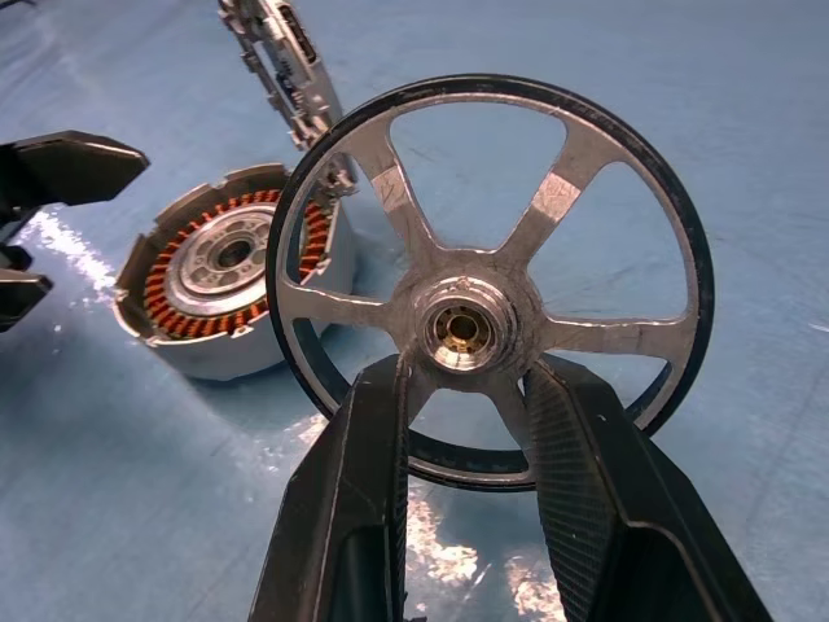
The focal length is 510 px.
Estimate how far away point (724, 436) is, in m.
0.148
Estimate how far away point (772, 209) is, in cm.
19.4
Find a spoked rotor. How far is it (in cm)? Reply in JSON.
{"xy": [470, 324], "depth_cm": 9.5}
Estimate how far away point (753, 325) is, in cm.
16.8
